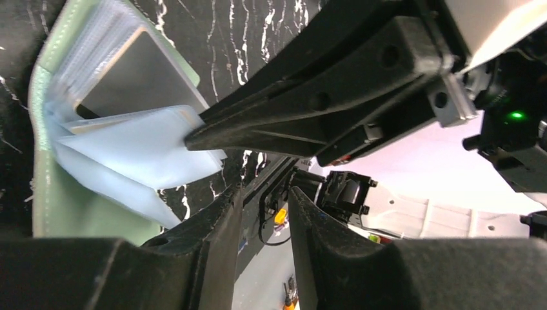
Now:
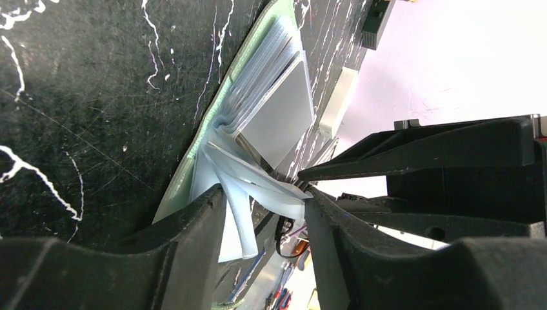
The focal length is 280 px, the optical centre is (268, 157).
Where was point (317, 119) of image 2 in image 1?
hidden
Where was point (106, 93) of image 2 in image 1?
out of view
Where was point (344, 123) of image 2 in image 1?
hidden
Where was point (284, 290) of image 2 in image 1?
hidden
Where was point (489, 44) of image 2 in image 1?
out of view
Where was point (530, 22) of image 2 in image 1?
out of view
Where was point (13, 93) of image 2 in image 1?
out of view
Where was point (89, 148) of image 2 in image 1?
out of view
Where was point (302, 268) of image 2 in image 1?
hidden
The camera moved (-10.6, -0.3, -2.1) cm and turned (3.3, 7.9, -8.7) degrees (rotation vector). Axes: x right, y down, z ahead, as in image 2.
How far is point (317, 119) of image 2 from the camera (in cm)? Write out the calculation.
In image 1: hidden, so can't triangulate
Depth by eye ≈ 40.6 cm
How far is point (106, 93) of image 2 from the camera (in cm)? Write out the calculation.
In image 1: out of view, so can't triangulate
Depth by eye ≈ 8.1 cm
